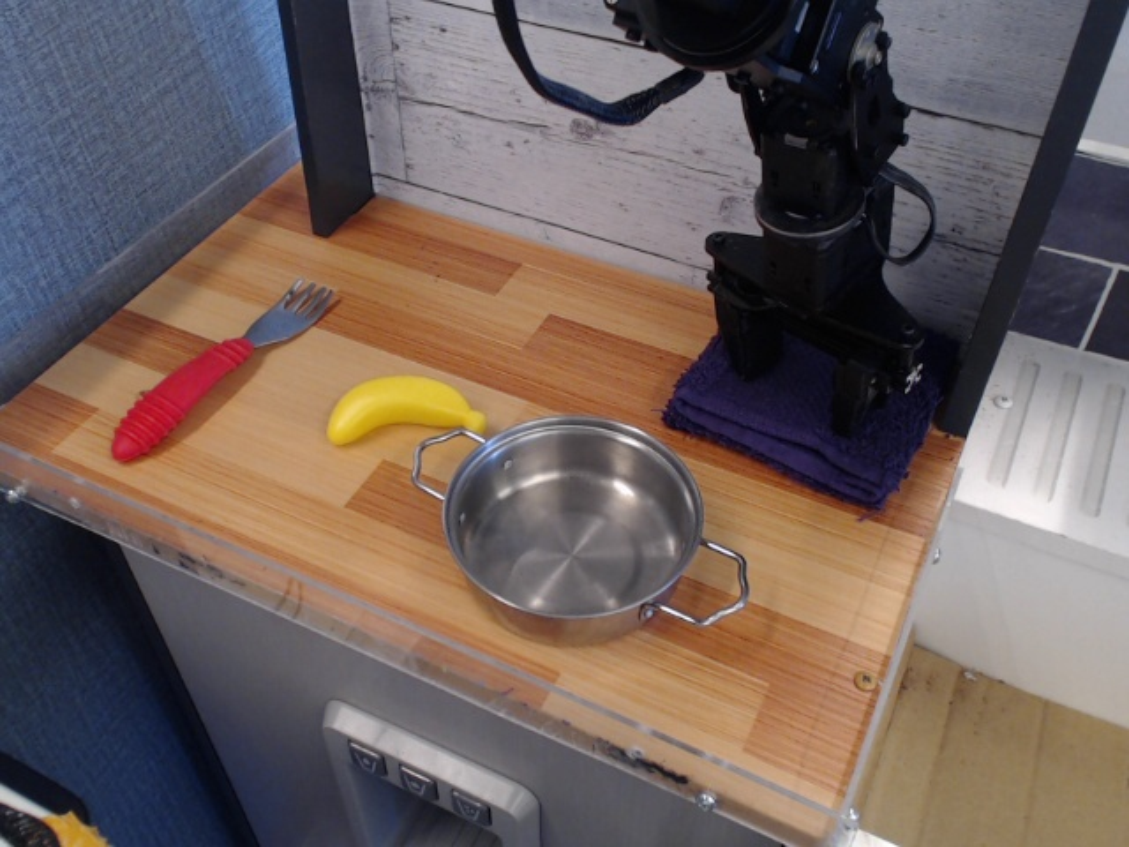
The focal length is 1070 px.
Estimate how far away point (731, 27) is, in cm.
27.5
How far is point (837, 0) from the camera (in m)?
0.319
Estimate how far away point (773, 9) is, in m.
0.278
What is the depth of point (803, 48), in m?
0.325
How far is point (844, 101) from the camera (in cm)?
34.9
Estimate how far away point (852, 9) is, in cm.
32.6
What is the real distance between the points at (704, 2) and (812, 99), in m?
0.103
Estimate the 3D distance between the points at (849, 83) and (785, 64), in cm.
3.6
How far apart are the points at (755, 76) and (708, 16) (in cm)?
7.4
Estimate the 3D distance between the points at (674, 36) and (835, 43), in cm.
6.2
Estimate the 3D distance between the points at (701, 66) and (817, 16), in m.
0.052
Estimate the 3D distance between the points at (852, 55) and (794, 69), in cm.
3.2
